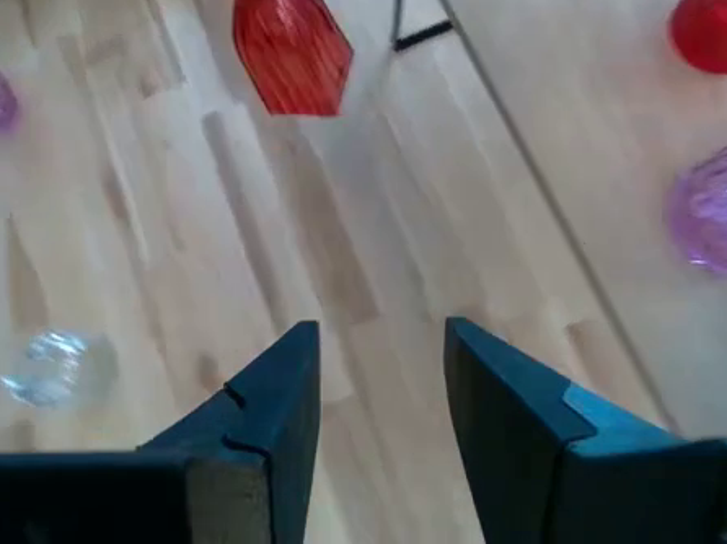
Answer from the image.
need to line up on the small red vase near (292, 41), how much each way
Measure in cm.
3.3 centimeters left; 6.1 centimeters up.
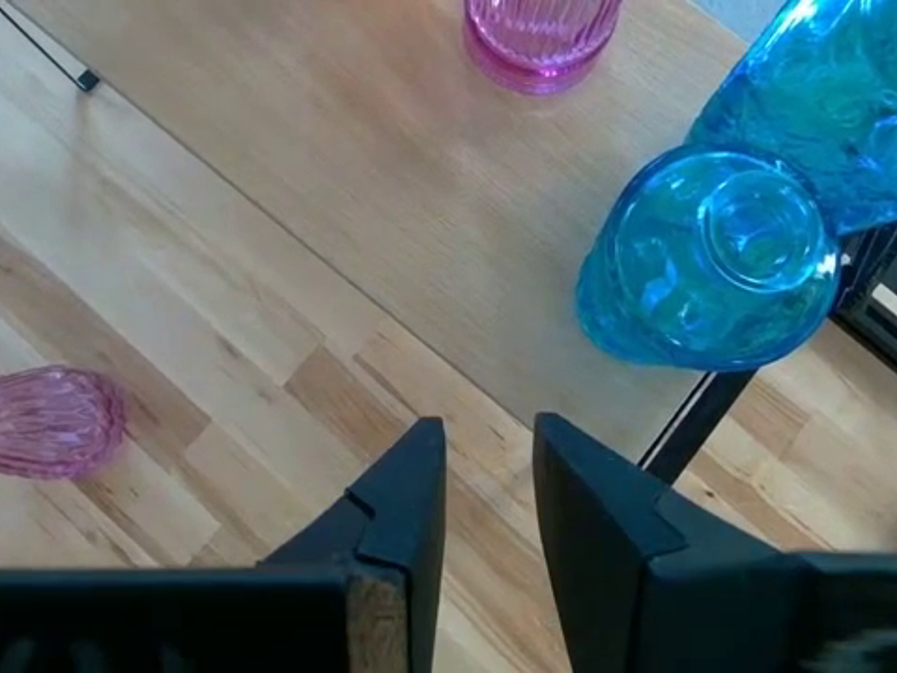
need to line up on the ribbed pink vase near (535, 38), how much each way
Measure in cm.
3.0 centimeters right; 8.2 centimeters up.
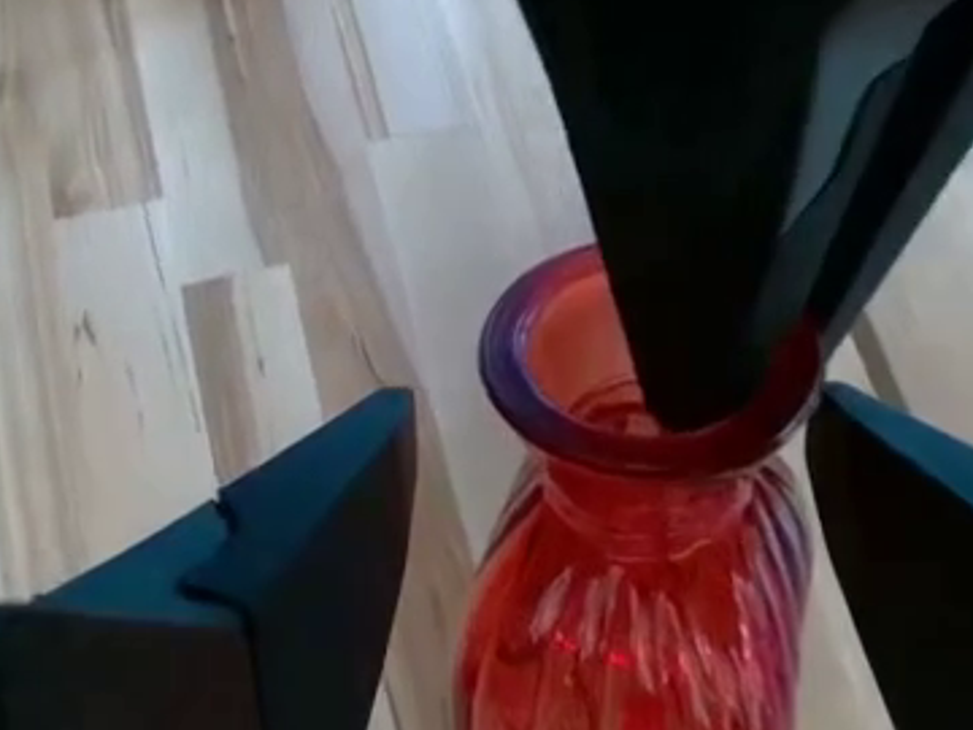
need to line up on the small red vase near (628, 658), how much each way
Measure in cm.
0.1 centimeters right; 2.4 centimeters down.
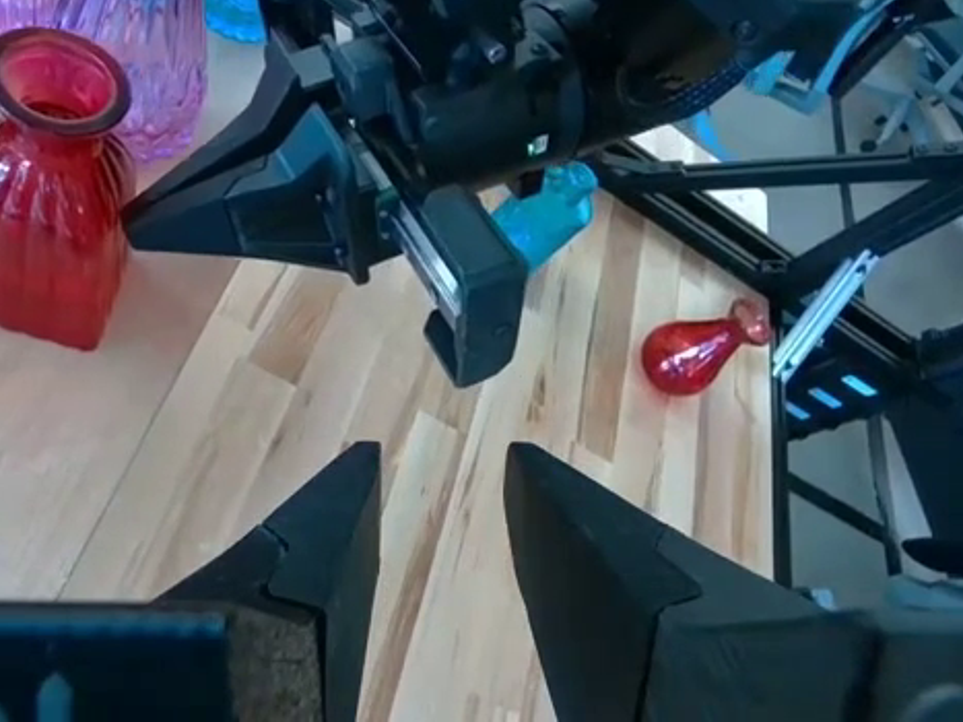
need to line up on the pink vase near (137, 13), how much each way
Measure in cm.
10.9 centimeters left; 9.2 centimeters up.
